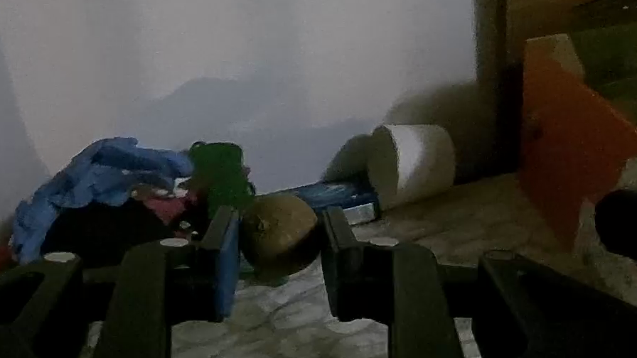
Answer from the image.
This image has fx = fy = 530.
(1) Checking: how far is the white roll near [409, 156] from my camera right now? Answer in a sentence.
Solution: The camera is separated from the white roll near [409, 156] by 31.3 cm.
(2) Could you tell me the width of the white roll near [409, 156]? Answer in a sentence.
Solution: The width across the white roll near [409, 156] works out to 5.7 cm.
